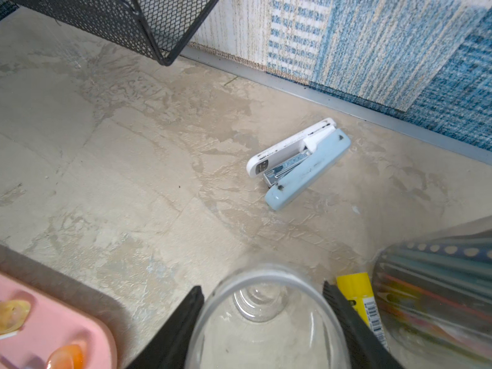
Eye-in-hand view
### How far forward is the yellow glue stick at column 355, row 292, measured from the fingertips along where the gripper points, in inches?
About 1.8 inches

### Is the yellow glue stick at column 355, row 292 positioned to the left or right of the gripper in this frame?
Right

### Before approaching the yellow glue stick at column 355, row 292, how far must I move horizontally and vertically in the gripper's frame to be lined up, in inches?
Right by 2.7 inches and down by 2.1 inches

